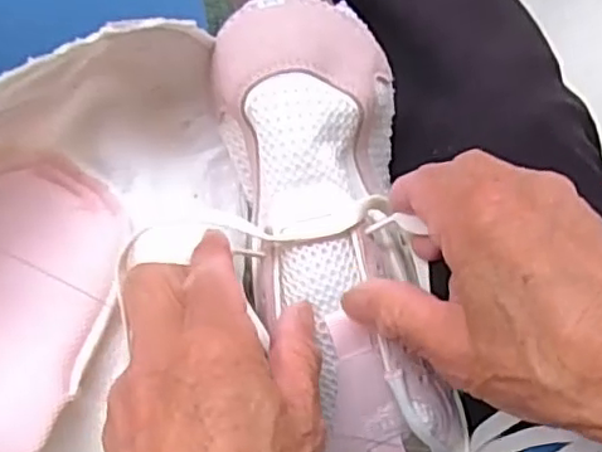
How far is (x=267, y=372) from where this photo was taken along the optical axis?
23.6 centimetres

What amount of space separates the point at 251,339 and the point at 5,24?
401 mm

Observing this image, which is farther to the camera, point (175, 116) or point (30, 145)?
point (175, 116)

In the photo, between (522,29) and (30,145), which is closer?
(30,145)

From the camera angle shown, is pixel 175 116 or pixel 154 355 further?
pixel 175 116

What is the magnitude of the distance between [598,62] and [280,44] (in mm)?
444

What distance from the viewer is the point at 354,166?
0.318 metres

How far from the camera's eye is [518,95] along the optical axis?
1.059 feet

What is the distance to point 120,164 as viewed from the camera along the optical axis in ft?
1.031

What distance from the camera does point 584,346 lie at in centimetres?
20.2

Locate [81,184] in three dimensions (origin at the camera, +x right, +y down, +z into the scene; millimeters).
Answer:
(-87, -15, 306)

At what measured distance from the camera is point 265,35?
297 mm

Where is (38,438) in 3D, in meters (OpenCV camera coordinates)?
(-0.098, 0.080, 0.273)

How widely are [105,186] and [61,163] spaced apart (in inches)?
0.72

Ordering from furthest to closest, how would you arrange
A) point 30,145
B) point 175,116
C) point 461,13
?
point 461,13 → point 175,116 → point 30,145

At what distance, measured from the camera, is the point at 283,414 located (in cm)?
23.5

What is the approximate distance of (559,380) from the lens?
20.3 centimetres

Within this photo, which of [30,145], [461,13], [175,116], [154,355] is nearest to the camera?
[154,355]

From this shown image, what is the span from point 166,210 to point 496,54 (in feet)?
0.558

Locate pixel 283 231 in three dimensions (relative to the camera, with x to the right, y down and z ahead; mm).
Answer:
(-6, 3, 296)

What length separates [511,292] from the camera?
0.215m

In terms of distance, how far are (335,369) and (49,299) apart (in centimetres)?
11.3

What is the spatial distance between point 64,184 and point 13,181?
1.9cm
